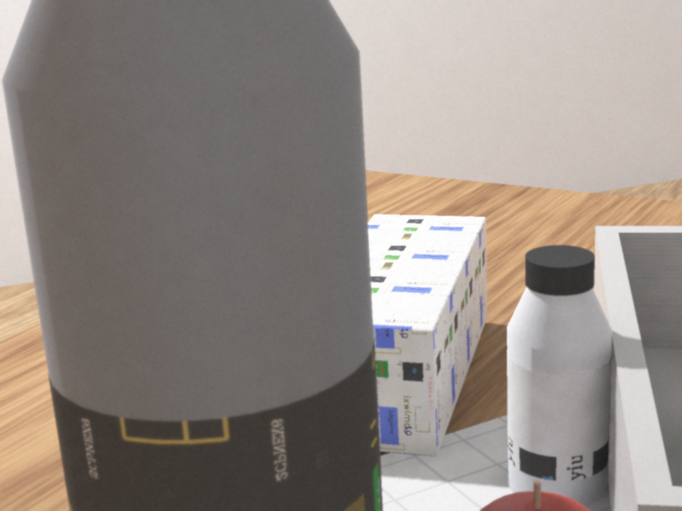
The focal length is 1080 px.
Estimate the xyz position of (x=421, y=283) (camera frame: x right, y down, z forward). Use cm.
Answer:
(4.3, 1.5, 57.6)

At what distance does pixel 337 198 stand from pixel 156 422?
0.222 ft

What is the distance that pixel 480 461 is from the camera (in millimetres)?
532

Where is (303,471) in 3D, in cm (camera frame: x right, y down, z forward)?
(-0.9, 5.3, 26.7)

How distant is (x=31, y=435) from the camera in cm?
59.1

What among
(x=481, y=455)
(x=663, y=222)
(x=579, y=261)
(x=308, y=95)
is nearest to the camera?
(x=308, y=95)

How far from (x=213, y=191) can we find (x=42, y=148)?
41 mm

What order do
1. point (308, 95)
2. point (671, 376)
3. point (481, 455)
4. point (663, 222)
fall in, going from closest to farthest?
point (308, 95), point (481, 455), point (671, 376), point (663, 222)

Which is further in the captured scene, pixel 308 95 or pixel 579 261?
pixel 579 261

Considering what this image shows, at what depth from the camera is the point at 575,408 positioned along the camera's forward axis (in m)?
0.47

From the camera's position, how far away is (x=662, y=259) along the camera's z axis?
61.9 cm

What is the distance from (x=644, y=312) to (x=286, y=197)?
0.43 m

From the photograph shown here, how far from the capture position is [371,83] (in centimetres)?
289.8

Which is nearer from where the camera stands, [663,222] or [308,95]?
[308,95]

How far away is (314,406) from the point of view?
0.26 m

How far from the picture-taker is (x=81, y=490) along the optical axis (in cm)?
27.7

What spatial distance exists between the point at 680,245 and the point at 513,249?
231mm

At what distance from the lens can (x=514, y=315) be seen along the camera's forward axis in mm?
482

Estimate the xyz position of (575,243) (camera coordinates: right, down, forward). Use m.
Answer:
(0.184, -0.010, 0.845)

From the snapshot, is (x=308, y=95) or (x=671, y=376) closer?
(x=308, y=95)

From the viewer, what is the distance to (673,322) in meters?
0.63

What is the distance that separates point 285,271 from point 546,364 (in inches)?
9.57
